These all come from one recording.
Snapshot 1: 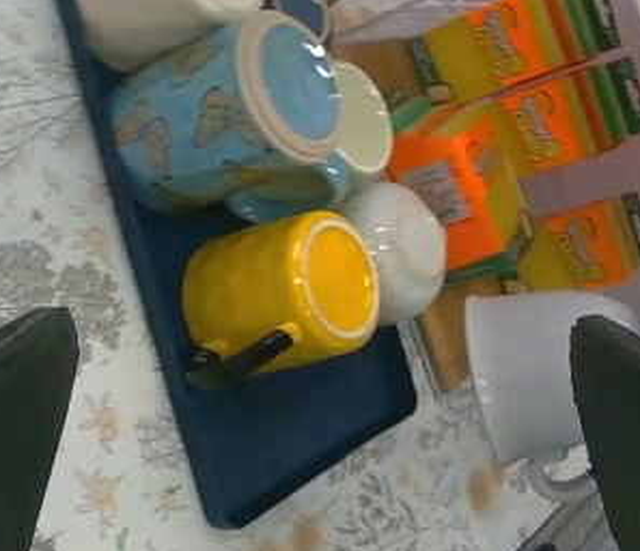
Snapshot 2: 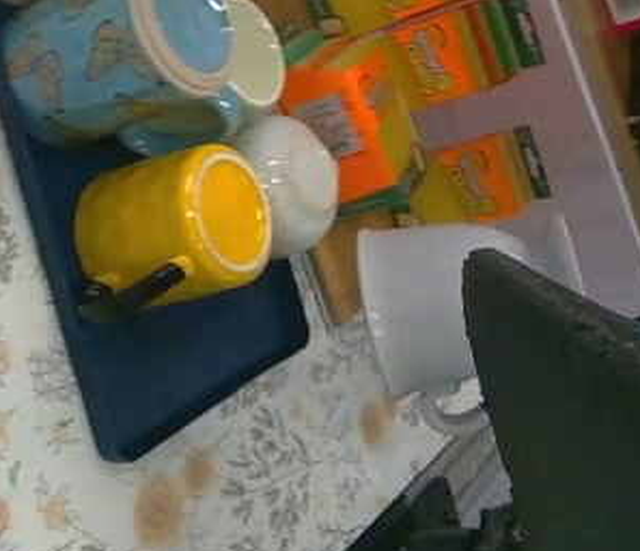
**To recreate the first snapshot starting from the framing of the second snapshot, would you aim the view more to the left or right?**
Left

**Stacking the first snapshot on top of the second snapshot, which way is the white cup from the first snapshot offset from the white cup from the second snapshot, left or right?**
Right

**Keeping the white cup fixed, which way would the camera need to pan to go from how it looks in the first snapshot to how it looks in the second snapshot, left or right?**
Right

